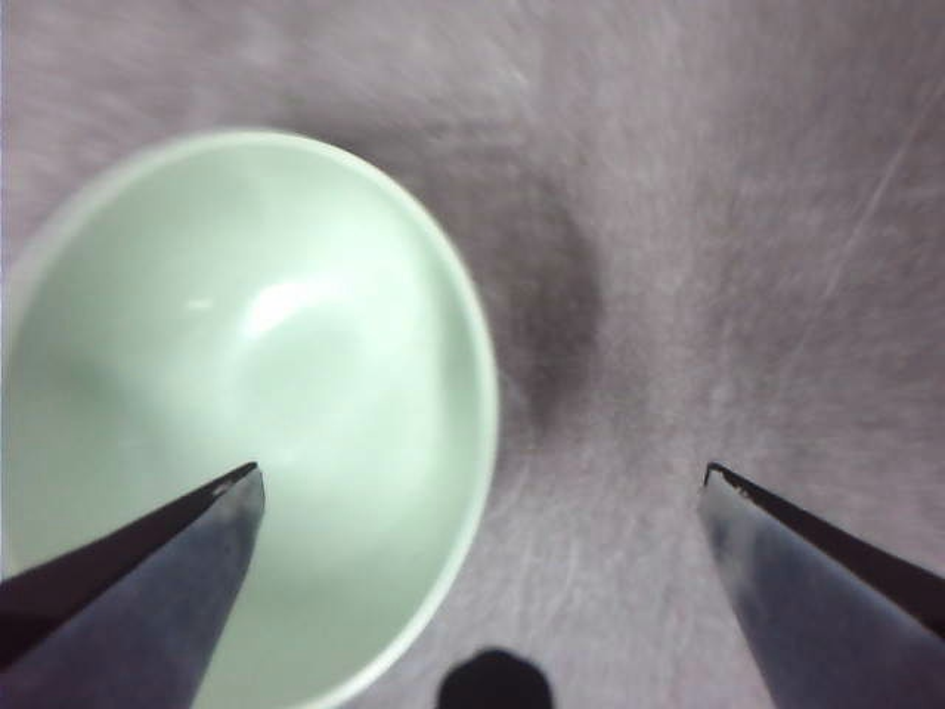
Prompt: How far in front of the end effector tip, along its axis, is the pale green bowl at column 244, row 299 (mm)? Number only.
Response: 74

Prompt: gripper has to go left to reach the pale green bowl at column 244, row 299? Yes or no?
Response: Yes

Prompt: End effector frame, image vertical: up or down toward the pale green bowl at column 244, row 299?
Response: up

